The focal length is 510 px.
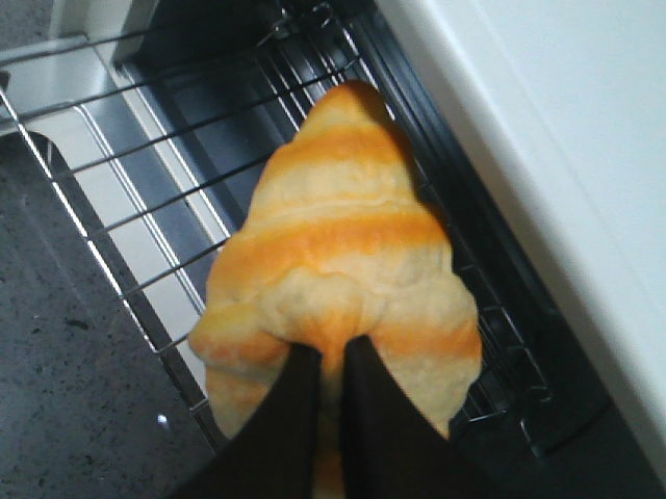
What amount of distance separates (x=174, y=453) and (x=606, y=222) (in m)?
0.208

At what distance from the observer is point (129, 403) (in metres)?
0.231

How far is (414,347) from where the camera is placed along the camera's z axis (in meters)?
0.115

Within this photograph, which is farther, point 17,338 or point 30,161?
point 30,161

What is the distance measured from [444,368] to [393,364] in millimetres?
14

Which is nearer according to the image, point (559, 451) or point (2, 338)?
point (2, 338)

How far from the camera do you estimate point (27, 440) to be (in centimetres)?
20.7

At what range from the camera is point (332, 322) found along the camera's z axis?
10.7 centimetres

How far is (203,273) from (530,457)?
18.3 centimetres

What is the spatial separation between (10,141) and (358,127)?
168 mm

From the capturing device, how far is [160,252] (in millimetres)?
220

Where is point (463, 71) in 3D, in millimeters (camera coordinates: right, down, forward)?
(25, -33, 101)

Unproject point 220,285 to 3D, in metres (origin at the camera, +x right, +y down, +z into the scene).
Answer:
(-0.029, 0.011, 0.125)

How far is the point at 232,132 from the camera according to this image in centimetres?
25.5

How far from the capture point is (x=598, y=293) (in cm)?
10.8

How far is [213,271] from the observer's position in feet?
0.425

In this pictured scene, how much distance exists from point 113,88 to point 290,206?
147mm

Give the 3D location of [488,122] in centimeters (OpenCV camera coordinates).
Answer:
(3.0, -2.3, 10.2)

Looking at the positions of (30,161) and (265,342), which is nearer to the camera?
(265,342)

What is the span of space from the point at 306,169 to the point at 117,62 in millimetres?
152

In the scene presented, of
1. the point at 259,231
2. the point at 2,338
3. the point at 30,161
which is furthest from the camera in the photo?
the point at 30,161

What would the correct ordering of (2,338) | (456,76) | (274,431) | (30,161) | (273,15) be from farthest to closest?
(273,15) → (30,161) → (2,338) → (456,76) → (274,431)

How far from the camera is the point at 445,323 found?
0.119 meters
